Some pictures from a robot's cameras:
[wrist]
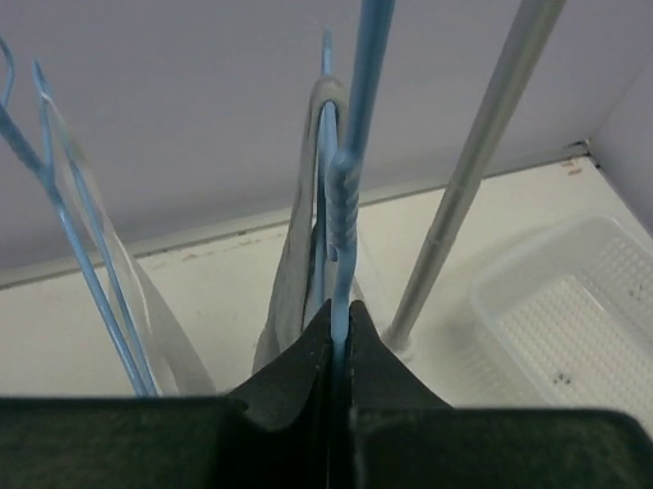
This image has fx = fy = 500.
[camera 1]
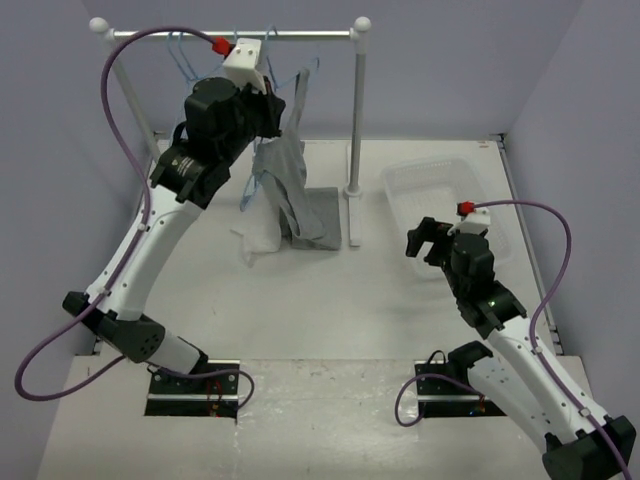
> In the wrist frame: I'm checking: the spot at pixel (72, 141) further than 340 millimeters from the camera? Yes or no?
Yes.
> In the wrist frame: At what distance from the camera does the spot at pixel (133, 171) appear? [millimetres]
596 millimeters.
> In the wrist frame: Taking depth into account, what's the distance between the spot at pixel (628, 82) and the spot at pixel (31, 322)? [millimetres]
916 millimeters.
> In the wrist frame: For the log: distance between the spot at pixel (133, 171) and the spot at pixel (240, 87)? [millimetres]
164 millimeters.
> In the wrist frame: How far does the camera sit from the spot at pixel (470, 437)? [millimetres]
31 millimeters.
